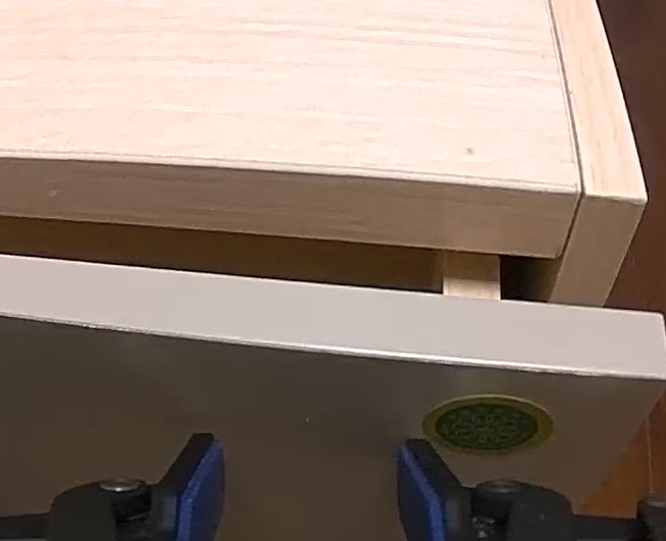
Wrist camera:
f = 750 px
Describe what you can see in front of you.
A pale wooden piece of furniture has a grey-fronted drawer pulled slightly open, with a green and yellow oval sticker near the right side of its front. My two gripper fingers, dark with blue pads, are at the bottom of the view. A reddish-brown floor shows along the right edge.
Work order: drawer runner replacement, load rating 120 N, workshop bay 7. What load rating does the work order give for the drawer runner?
120 N
Quick one: depth of the point at <463, 534> in centimetres? Return JSON.
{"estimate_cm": 9.8}
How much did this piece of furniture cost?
I can't tell from the photo.
What's nearer the camera in this picture, the point at <661, 19> or the point at <222, 325>? Return JSON.
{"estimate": "point at <222, 325>"}
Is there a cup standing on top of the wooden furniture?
No, there isn't.
